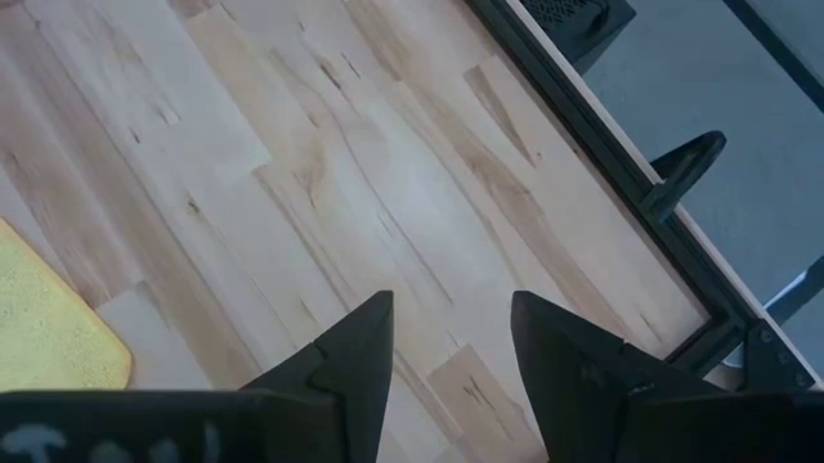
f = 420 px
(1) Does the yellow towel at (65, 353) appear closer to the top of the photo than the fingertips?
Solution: No
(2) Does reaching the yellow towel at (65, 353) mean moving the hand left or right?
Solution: Left
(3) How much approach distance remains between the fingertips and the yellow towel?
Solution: Around 6.2in
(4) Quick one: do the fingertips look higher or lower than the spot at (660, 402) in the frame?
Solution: Higher
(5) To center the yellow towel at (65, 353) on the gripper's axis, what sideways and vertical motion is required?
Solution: Left 10.5in, down 5.2in
